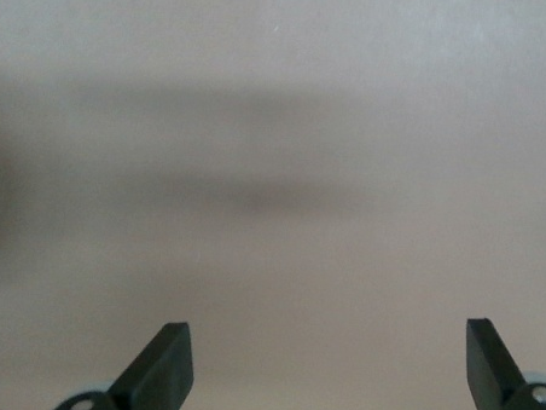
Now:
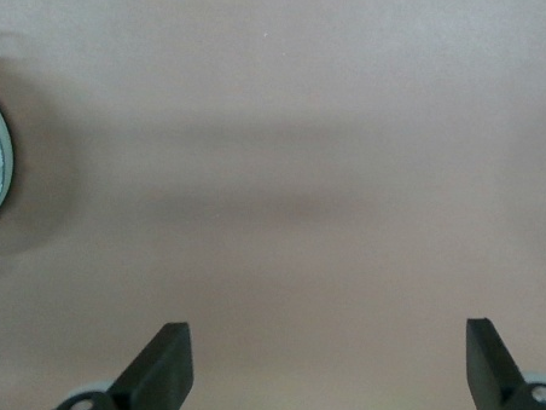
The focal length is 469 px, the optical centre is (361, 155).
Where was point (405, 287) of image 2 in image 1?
[430, 355]
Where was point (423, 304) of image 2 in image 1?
[450, 376]
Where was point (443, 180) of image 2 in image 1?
[490, 230]
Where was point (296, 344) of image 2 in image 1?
out of view
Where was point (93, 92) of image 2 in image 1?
[38, 89]
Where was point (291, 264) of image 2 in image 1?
[290, 322]
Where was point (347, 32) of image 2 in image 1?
[384, 33]
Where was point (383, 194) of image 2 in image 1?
[413, 242]
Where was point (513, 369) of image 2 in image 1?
on the gripper
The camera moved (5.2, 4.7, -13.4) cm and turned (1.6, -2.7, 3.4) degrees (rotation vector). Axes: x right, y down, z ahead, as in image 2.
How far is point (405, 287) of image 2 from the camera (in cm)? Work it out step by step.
Same point in image 1: (430, 355)
Lens distortion: small
With the camera's turn undone = (430, 355) rotated by (-1.6, 2.7, -3.4) degrees = (466, 367)
Parallax in y = 367 - 287 = 80 px
Pixels from centre = 367 - 155 = 212 px
Depth = (focal length × move down - pixels from centre × move ahead) / parallax = (469 × 4.7 - 212 × (-13.4)) / 80 = (2204.3 - (-2840.8)) / 80 = 5045.1 / 80 = 63.1 cm
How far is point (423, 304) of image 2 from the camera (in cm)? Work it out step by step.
Same point in image 1: (450, 376)
Lens distortion: small
With the camera's turn undone = (450, 376) rotated by (-1.6, 2.7, -3.4) degrees = (488, 388)
Parallax in y = 388 - 304 = 84 px
Pixels from centre = 388 - 155 = 233 px
Depth = (focal length × move down - pixels from centre × move ahead) / parallax = (469 × 4.7 - 233 × (-13.4)) / 84 = (2204.3 - (-3122.2)) / 84 = 5326.5 / 84 = 63.4 cm
